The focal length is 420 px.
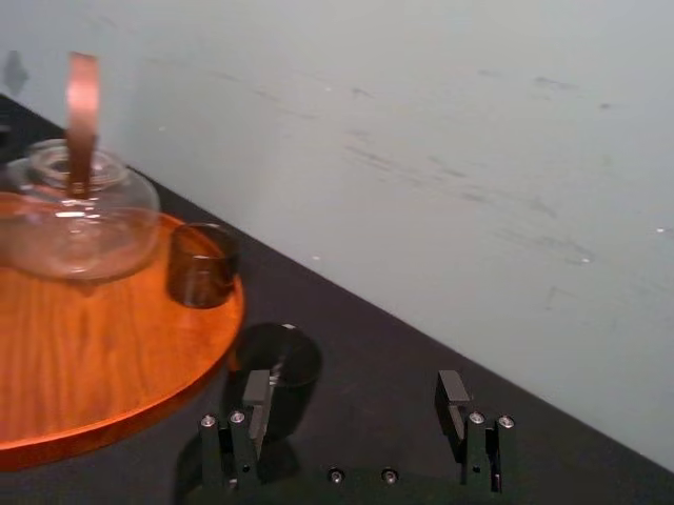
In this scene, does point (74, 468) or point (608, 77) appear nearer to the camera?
point (74, 468)

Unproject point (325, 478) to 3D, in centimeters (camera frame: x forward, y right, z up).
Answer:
(12.3, -0.4, -6.6)

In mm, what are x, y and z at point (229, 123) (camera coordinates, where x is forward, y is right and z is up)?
(542, -144, 178)

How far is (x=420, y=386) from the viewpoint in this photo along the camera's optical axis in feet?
1.343

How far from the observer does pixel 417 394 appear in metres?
0.399

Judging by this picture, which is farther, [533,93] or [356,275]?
[356,275]

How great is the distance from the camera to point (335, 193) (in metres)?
0.503

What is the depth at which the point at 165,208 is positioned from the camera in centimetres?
56.4

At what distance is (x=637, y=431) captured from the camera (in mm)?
432

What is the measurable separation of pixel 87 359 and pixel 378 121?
357 mm

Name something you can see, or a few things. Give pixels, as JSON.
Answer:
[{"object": "table glass", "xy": [286, 357]}]

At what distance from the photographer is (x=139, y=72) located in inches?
23.06

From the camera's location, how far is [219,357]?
338 millimetres

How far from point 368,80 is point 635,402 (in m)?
0.441

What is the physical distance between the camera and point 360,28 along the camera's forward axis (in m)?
0.436

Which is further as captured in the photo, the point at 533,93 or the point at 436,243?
the point at 436,243

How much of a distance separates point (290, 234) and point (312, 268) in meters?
0.054

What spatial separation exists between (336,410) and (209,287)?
0.531 feet
